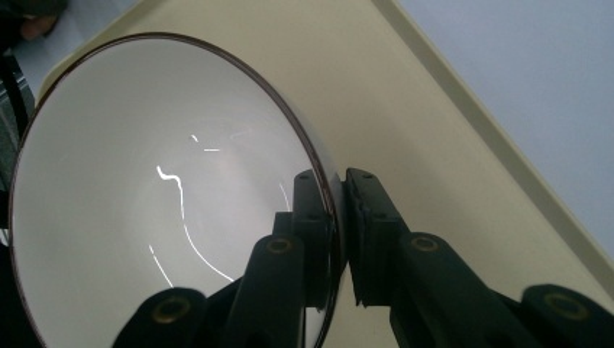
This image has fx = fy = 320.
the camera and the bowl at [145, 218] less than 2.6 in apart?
No.

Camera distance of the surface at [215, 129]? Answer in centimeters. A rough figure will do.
12 cm.

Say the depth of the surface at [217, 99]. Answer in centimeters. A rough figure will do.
10 cm.

